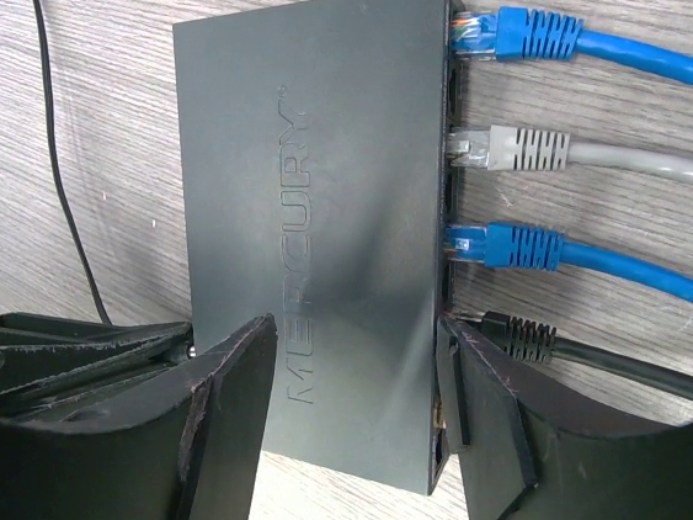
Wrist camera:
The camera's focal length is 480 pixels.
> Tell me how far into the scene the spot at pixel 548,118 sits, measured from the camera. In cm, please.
Its depth is about 14.6 centimetres.
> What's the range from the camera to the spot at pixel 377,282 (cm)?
Looks like 15.3 centimetres.
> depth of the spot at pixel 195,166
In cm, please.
Maybe 17.9 centimetres.
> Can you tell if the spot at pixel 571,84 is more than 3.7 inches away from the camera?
Yes
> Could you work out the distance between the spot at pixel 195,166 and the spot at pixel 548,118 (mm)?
They're about 122 millimetres apart.
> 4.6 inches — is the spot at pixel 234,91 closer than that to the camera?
No
